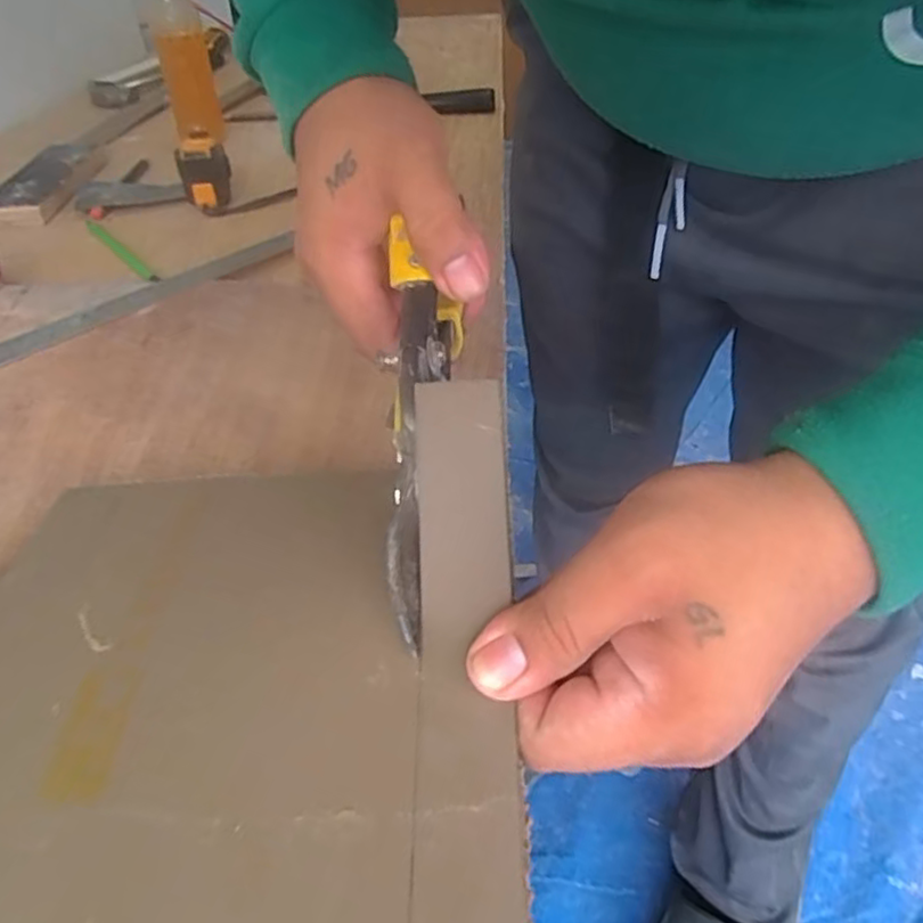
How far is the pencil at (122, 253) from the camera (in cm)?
58.5
